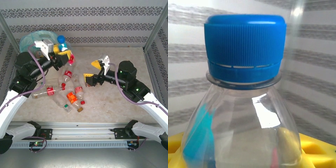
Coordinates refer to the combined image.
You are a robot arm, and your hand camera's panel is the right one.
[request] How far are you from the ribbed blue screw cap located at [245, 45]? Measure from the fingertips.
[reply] approximately 60 mm
